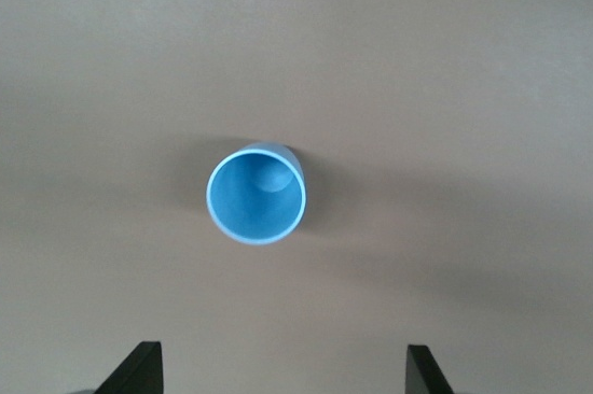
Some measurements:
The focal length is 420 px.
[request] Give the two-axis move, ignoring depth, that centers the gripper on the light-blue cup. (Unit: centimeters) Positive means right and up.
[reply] -4.8, +4.4
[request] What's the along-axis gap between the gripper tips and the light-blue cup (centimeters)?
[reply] 27.8
